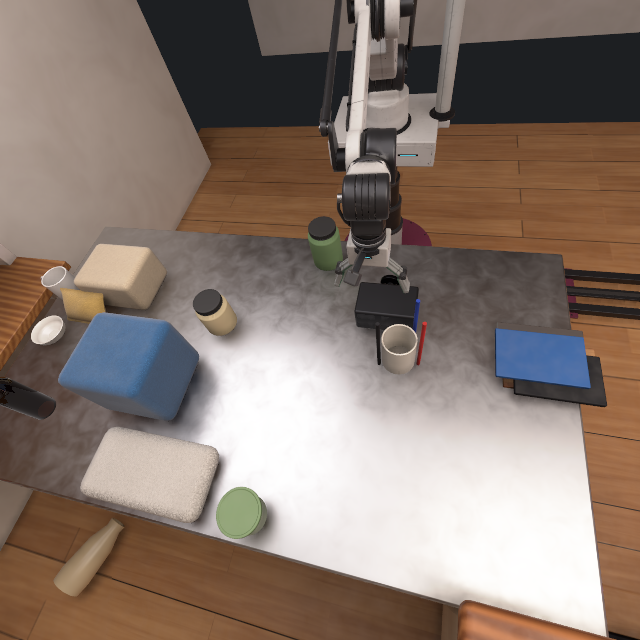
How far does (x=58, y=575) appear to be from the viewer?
1.545 m

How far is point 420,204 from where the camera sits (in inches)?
97.75

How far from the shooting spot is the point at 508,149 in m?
2.628

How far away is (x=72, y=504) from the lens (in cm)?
180.6

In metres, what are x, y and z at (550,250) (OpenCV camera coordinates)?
(1.312, -0.396, 2.143)

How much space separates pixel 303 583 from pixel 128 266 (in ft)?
4.508

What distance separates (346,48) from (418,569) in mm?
4315

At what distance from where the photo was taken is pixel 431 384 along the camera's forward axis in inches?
39.55

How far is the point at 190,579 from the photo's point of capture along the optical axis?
157.0 centimetres

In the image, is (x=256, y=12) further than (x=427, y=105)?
Yes

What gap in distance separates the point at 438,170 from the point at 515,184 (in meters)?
0.505

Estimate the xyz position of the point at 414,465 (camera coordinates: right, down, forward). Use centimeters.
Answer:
(22.8, 35.1, 90.8)

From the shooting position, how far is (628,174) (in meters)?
2.346

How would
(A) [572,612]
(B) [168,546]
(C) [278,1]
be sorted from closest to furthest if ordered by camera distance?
(A) [572,612] < (B) [168,546] < (C) [278,1]

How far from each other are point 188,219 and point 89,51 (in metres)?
1.076

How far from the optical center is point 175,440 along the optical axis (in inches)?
38.60

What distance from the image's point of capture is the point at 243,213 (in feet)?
8.862

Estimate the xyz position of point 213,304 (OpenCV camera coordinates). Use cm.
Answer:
(-30.9, -4.5, 109.2)

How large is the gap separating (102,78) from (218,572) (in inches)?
97.57

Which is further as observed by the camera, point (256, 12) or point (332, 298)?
point (256, 12)

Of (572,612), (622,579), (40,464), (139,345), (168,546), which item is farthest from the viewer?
(168,546)

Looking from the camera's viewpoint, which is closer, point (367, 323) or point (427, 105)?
point (367, 323)

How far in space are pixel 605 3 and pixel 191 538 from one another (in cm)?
471.2
